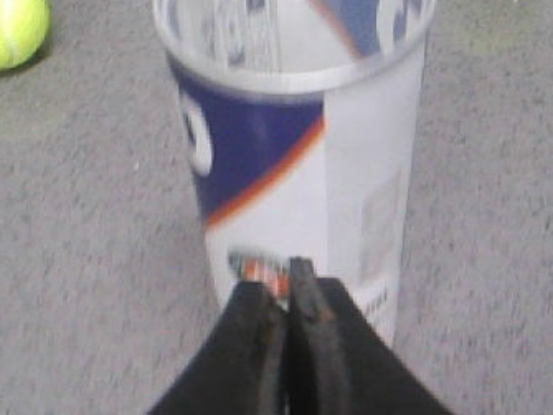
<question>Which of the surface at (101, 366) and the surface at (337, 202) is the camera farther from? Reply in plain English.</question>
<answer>The surface at (101, 366) is the farther one.</answer>
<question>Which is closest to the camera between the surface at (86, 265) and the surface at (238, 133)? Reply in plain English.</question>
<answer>The surface at (238, 133) is closer to the camera.</answer>
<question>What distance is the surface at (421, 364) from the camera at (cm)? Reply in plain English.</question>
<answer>Maybe 37 centimeters.</answer>
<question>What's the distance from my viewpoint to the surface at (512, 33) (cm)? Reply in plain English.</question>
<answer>The surface at (512, 33) sits about 50 centimeters away.</answer>
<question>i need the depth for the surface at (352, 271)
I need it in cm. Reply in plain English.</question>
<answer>26 centimeters.</answer>
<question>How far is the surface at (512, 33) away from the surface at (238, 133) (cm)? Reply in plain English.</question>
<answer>Roughly 34 centimeters in a straight line.</answer>
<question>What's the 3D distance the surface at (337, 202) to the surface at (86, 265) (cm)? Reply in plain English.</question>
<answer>It comes to 22 centimeters.</answer>
